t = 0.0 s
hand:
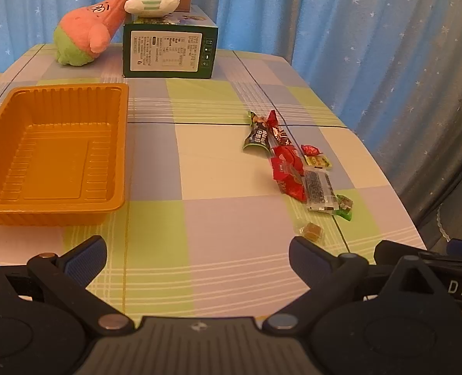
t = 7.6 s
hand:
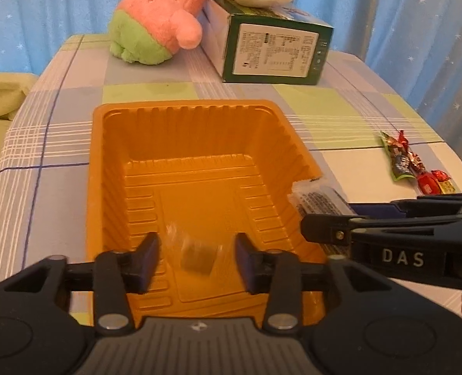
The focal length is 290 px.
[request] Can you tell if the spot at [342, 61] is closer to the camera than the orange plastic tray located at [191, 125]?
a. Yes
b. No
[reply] b
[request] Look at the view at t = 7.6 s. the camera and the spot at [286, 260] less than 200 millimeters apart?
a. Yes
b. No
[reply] a
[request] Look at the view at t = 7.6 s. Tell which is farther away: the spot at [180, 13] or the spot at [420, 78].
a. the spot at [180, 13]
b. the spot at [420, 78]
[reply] b
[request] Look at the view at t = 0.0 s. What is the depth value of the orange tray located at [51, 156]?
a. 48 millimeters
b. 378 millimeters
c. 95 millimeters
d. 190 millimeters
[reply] b
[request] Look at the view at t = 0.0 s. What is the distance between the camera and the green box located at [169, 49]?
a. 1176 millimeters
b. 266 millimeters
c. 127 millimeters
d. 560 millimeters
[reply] d
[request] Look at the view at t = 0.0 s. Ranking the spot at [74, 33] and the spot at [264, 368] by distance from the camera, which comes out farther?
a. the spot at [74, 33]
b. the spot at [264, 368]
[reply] a
